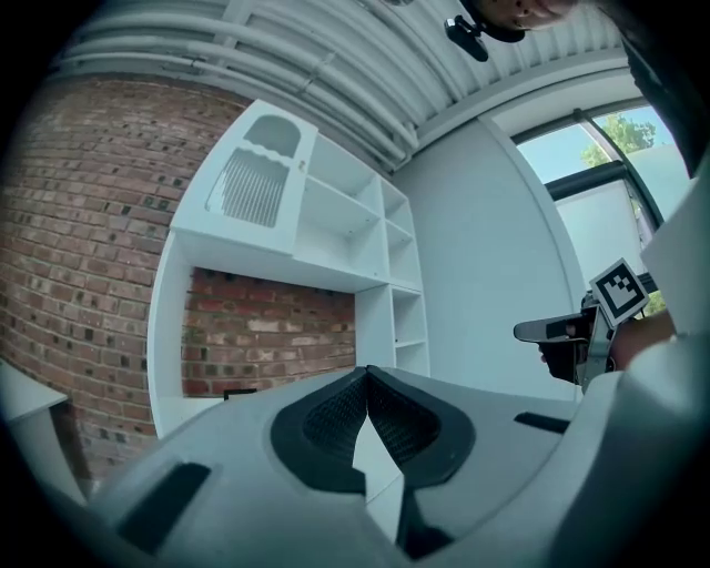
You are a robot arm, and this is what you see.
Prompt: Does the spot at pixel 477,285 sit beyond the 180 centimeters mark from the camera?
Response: No

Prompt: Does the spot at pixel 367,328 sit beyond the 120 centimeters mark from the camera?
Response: No

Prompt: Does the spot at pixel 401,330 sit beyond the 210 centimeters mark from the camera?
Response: No

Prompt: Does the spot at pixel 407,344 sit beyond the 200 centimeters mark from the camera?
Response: No

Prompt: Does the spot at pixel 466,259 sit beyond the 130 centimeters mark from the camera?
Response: No

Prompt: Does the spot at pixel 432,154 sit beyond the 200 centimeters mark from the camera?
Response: No

